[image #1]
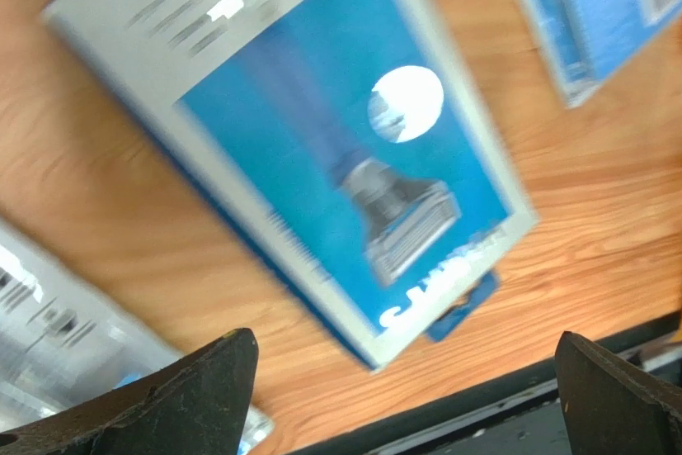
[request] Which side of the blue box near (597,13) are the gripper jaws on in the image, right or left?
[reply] left
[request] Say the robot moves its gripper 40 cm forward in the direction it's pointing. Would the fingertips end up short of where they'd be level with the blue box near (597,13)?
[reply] no
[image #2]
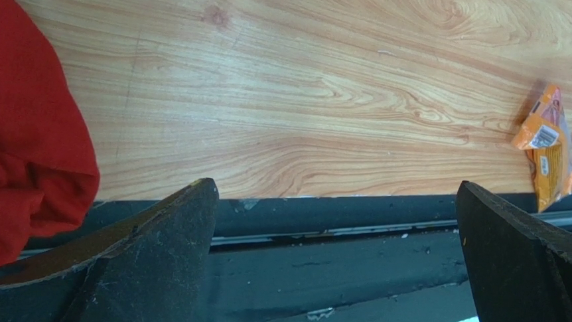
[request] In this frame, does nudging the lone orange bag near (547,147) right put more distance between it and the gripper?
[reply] yes
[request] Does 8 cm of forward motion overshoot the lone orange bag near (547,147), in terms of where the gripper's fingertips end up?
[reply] no
